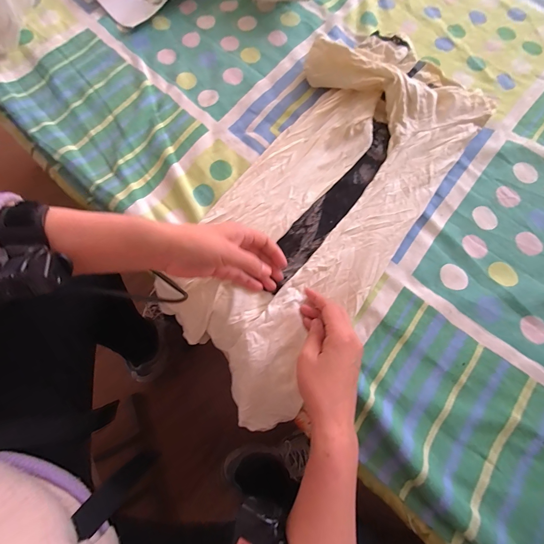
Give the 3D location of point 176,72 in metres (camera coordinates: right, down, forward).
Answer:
(-0.161, -0.336, 0.507)

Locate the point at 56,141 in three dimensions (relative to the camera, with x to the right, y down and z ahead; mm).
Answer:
(-327, -199, 457)

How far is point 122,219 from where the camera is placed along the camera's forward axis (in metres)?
0.285

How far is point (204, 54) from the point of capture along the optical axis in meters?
0.521

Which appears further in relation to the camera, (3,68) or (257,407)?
(3,68)

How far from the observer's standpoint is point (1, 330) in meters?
0.426

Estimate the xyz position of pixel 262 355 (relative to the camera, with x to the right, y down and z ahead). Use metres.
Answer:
(-0.011, 0.098, 0.354)

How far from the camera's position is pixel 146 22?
0.532 metres

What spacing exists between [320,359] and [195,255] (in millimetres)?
159

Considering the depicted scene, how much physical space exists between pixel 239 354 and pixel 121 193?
27.8 centimetres

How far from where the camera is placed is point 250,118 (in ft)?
1.548

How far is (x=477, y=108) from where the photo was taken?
44.4cm

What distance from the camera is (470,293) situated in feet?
1.259

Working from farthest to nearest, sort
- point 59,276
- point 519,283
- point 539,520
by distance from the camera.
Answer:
point 519,283 > point 539,520 > point 59,276

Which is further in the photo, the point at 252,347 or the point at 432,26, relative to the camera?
the point at 432,26

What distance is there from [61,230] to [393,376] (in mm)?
381

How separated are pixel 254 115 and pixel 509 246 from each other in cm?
41.4

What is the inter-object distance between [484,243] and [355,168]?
203 millimetres

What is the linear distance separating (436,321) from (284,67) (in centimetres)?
46.3

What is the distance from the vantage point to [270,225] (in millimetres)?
407

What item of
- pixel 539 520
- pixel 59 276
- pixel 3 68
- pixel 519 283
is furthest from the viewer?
pixel 3 68

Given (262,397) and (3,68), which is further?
(3,68)

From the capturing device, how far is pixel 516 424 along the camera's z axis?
337mm
